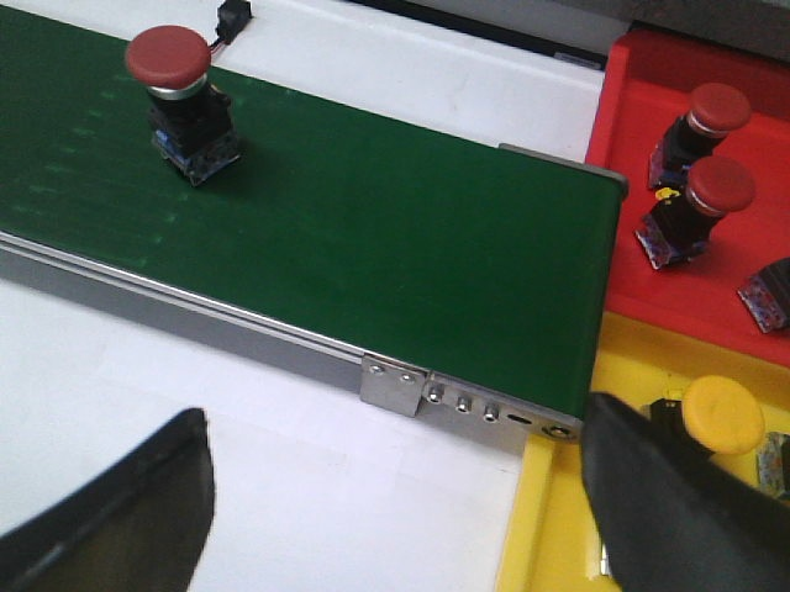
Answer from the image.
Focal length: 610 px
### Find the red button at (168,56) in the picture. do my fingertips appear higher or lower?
Lower.

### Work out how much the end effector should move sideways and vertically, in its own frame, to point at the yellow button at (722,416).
Right: 151 millimeters; down: 88 millimeters.

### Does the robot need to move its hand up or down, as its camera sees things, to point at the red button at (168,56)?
Up.

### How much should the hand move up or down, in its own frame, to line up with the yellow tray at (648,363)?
Down: 107 millimeters.

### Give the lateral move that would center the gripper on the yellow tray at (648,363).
Right: 153 millimeters.

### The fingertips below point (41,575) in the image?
No.

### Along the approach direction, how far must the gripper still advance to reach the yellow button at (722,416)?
149 millimeters.

